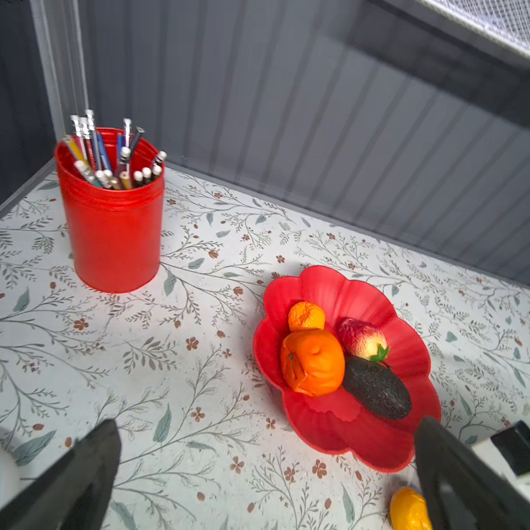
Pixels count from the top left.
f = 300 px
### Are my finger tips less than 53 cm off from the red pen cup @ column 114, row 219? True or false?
True.

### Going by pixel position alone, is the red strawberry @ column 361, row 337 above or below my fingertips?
Above.

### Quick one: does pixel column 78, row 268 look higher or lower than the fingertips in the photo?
Higher.

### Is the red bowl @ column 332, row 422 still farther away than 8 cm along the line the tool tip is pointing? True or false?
True.

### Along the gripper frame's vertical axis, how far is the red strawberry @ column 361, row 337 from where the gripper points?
17.6 cm down.

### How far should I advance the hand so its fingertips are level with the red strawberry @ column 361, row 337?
25.8 cm.

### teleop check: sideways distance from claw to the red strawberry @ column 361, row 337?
13.4 cm to the right.

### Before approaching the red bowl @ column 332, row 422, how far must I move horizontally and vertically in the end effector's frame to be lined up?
8.2 cm to the right and 22.9 cm down.

